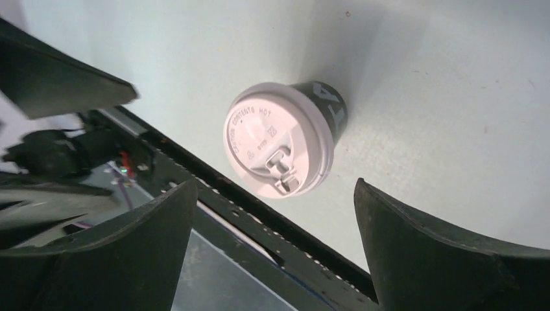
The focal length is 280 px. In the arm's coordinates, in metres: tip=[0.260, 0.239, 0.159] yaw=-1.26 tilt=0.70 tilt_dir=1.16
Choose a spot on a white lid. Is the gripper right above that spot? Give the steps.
White lid: at (277, 152)
Spot straight below the gripper: (313, 153)
Error right in the image ~ -0.028 m
Error up in the image ~ -0.006 m
Image right, in the arm's axes = (cos(yaw), sin(yaw)) = (cos(-1.26), sin(-1.26)) = (0.306, -0.952)
Image up, in the arm's axes = (-sin(yaw), cos(yaw)) = (0.952, 0.306)
Move = error right * image right + error up * image up = -0.028 * (0.306, -0.952) + (-0.006) * (0.952, 0.306) = (-0.014, 0.025) m
New position = tip + move = (0.260, 0.239) + (-0.014, 0.025) = (0.246, 0.264) m
Length of the move = sqrt((-0.014)**2 + 0.025**2) = 0.029 m
Lined up (within 0.02 m)? 0.029 >= 0.02, so no
